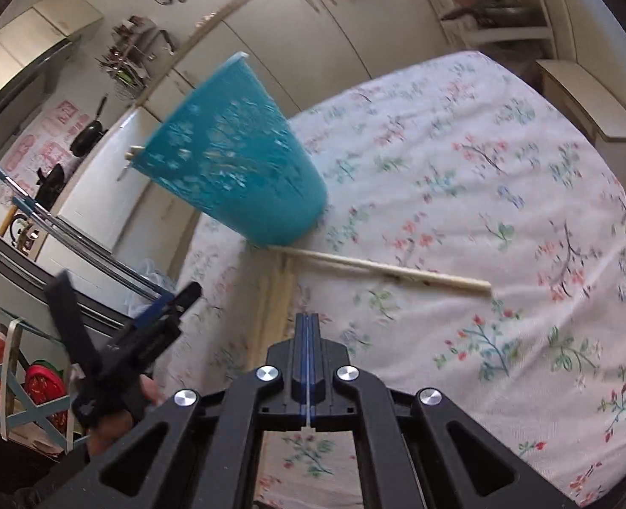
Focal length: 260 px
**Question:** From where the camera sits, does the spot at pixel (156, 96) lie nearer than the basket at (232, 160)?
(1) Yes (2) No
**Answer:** 2

